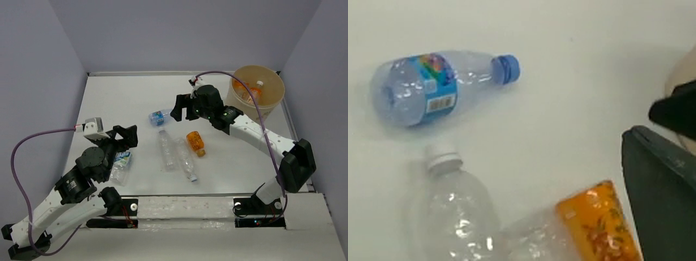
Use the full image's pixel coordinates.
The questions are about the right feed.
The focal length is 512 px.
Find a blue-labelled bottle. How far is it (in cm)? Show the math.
Position in the image: (439, 85)
Edges: (440, 51), (451, 113)
Size in pixels = sqrt((451 - 440)**2 + (113 - 51)**2) = 63 px
Actual size ~ 6.0 cm
Depth = focal length * actual size / size in pixels = 512 * 6.0 / 63 = 48.8 cm
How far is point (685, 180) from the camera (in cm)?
10.3
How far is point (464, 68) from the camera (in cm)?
53.4
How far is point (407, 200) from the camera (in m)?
0.46
